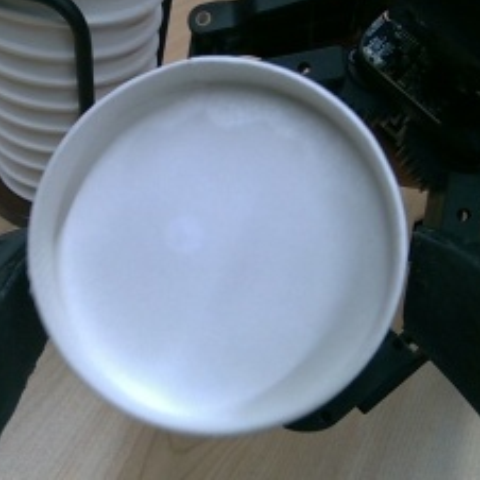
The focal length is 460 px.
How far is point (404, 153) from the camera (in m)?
0.126
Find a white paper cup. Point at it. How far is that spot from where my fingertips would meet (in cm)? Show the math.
Where the fingertips would meet: pixel (218, 255), depth ~ 11.4 cm
White paper cup: pixel (217, 226), depth ~ 8.0 cm
Ahead = object depth - fingertip depth = 8.0 - 11.4 = -3.4 cm
Right of the fingertips ~ -0.3 cm
Down from the fingertips ~ -0.7 cm
Total distance = sqrt(ahead**2 + right**2 + down**2) = sqrt((-3.4)**2 + (-0.3)**2 + (-0.7)**2) = 3.5 cm
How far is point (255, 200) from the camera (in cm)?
8.0
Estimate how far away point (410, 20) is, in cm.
10.7
